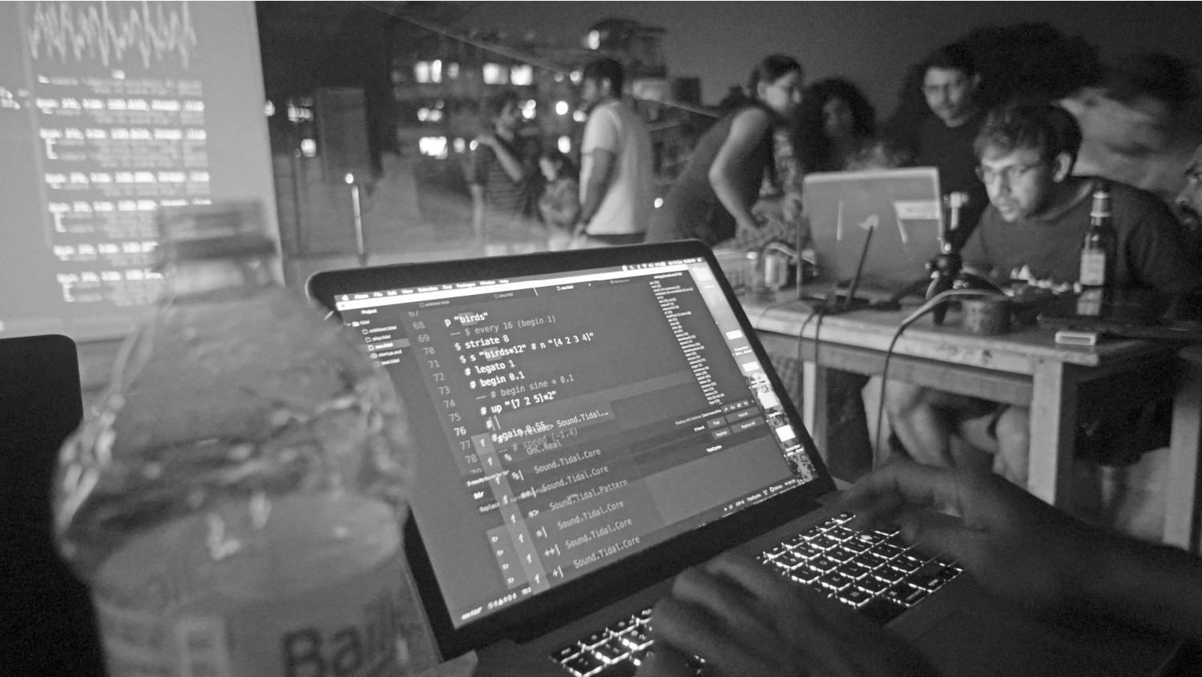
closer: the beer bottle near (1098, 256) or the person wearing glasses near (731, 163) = beer bottle
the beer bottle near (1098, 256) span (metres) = 0.26
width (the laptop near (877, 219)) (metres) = 0.28
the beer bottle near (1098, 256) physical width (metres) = 0.07
